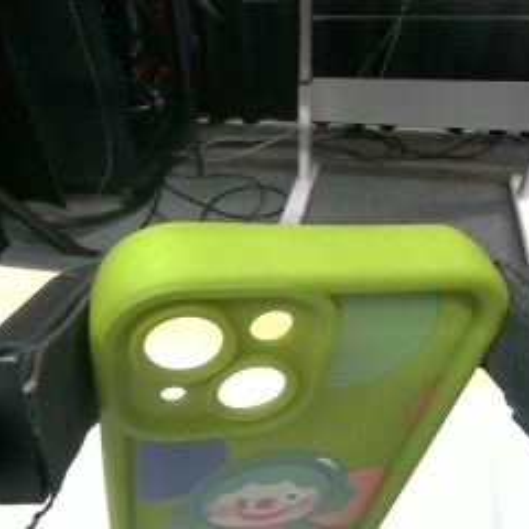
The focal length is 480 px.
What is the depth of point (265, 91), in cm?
208.3
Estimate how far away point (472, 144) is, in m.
1.96
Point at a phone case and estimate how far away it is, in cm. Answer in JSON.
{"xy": [292, 338], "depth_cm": 8.0}
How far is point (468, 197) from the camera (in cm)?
168.8
